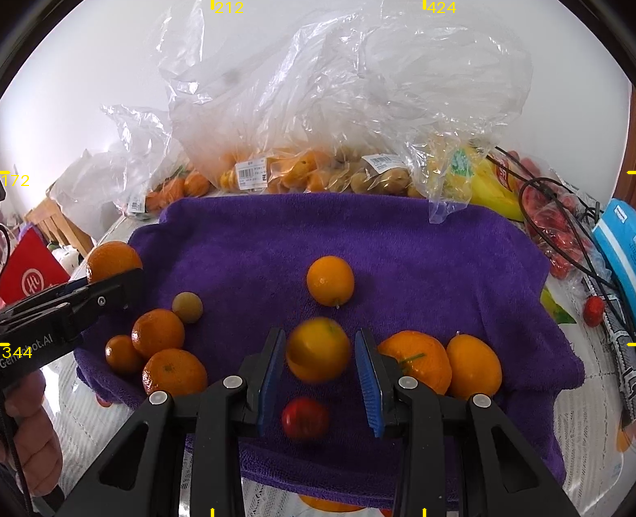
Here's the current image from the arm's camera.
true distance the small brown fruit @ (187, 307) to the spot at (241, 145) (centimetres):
19.6
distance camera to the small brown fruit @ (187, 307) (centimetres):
16.5
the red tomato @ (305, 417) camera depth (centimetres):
10.3
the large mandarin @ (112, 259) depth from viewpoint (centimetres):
11.6
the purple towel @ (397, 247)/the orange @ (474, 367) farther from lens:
purple towel
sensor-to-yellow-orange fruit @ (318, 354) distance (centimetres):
11.3
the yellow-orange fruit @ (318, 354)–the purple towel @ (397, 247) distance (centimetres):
12.5
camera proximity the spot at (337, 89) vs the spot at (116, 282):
spot at (116, 282)
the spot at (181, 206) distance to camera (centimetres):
24.9
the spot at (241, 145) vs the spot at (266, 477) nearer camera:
spot at (266, 477)
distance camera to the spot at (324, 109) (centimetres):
20.7
